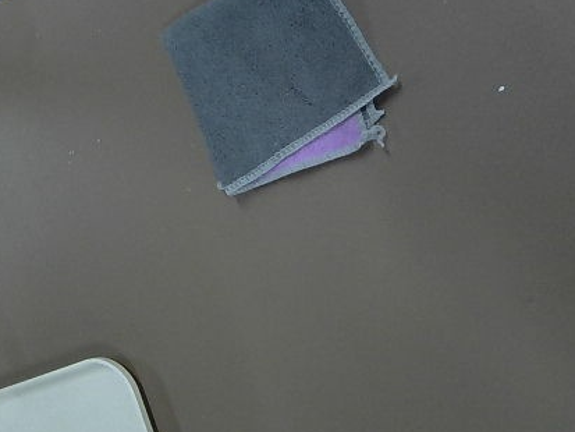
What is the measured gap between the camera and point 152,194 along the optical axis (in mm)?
468

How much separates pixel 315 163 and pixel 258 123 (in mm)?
47

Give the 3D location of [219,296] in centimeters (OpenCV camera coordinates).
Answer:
(-4.7, 5.5, 45.5)

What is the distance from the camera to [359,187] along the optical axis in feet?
1.307

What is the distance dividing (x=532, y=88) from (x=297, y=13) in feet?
0.488

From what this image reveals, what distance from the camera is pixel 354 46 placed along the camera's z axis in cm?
38.3

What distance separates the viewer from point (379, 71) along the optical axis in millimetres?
379

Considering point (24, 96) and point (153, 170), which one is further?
point (24, 96)

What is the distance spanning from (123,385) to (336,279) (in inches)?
7.69

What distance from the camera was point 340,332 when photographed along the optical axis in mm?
418

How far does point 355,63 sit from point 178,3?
0.138 metres

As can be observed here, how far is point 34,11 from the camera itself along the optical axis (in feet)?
1.624

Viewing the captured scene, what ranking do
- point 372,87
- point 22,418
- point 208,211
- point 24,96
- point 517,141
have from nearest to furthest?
point 517,141
point 372,87
point 208,211
point 24,96
point 22,418

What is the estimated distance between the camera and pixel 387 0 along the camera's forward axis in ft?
1.230

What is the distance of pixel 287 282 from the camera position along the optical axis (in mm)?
430

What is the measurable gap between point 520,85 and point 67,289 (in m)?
0.366

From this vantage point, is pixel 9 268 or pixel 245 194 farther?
pixel 9 268

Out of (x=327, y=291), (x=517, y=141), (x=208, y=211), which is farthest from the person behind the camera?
(x=208, y=211)

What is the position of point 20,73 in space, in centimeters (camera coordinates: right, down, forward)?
(-20.8, -11.1, 50.9)

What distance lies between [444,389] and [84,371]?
0.280 m

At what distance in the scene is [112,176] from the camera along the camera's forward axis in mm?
482

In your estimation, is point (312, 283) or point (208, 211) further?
point (208, 211)

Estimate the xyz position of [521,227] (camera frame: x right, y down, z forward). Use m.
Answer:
(0.133, 0.007, 0.359)
